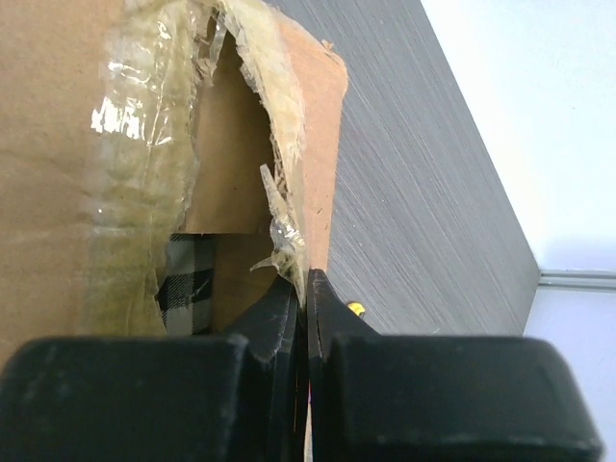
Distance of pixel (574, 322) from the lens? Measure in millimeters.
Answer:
675
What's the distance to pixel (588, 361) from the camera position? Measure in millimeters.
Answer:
613
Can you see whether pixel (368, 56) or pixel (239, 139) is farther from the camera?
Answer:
pixel (368, 56)
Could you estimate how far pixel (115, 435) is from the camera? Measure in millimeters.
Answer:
29
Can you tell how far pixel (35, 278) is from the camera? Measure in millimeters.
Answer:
90
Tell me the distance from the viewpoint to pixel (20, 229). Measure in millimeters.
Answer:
86
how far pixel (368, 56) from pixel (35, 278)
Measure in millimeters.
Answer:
423
